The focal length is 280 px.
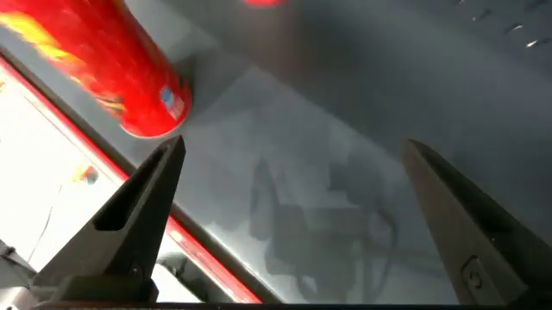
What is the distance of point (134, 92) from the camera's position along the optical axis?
0.193 meters

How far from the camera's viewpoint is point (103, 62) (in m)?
0.161

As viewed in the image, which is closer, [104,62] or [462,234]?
[462,234]

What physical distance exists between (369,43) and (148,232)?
27.1cm

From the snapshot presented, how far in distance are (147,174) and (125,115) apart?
0.136 m

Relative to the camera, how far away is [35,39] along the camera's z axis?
0.448 ft

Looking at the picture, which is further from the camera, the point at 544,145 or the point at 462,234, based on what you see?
the point at 544,145

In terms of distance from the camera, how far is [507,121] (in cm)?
24.6

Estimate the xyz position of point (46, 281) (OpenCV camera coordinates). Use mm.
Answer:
(-52, 28, 62)

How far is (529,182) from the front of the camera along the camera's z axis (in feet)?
0.747

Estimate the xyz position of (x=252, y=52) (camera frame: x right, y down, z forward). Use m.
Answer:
(-0.024, -0.105, 0.284)

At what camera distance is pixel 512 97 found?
25.4 centimetres

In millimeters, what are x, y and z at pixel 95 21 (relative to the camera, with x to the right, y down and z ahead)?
(-94, -70, 144)

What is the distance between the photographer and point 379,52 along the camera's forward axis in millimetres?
275

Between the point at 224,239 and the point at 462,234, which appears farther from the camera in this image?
the point at 224,239

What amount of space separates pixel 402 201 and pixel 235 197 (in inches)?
5.36

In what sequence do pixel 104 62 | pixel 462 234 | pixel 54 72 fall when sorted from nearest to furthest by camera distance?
pixel 462 234 < pixel 104 62 < pixel 54 72

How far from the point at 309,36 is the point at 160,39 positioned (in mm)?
158

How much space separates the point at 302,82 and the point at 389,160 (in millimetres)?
107

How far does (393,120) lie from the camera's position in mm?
250

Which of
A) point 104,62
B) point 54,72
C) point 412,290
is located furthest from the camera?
point 54,72

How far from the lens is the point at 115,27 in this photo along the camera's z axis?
6.14 inches

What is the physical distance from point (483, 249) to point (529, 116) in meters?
0.249
